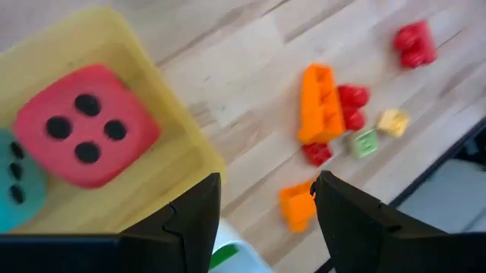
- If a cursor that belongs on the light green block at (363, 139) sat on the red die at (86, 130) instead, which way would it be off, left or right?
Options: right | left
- left
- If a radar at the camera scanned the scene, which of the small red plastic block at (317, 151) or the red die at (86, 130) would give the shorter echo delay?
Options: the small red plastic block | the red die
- the red die
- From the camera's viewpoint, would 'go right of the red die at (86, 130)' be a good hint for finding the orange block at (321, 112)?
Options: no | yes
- yes
